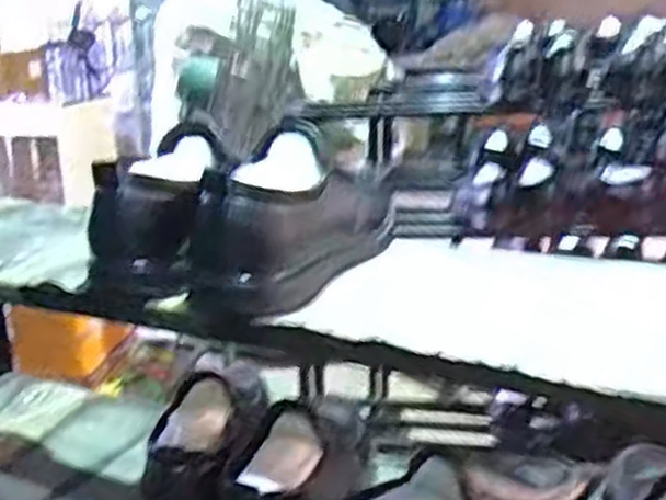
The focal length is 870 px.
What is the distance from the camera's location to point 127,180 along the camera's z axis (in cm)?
63.4

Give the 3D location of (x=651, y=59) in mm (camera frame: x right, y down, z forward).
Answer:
(558, -335, 1662)

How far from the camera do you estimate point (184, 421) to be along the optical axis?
75.6 centimetres

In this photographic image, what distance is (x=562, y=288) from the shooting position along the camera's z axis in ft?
5.874

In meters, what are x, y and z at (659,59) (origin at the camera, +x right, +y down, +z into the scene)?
(0.571, -0.333, 1.656)

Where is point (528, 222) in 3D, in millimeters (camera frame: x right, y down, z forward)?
(377, -52, 1776)

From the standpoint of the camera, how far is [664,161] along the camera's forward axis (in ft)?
5.734

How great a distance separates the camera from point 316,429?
74.3 centimetres

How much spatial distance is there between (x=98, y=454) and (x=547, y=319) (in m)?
1.152

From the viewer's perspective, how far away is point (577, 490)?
725 mm

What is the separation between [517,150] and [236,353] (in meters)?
1.066

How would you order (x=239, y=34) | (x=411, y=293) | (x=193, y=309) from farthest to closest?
(x=239, y=34)
(x=411, y=293)
(x=193, y=309)

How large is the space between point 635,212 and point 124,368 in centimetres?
166.2

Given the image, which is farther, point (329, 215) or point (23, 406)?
point (23, 406)

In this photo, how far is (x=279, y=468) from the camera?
67.7 cm

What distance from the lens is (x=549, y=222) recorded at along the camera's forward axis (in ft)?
5.885

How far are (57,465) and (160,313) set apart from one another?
1.075ft

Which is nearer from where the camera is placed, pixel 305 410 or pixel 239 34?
pixel 305 410

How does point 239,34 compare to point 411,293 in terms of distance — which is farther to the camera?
point 239,34

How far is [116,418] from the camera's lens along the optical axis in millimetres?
920

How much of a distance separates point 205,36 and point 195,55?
80 millimetres

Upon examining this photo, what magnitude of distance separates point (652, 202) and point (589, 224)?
0.116 m

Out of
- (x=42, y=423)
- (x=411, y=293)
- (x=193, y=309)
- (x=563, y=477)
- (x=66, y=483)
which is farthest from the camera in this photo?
(x=411, y=293)
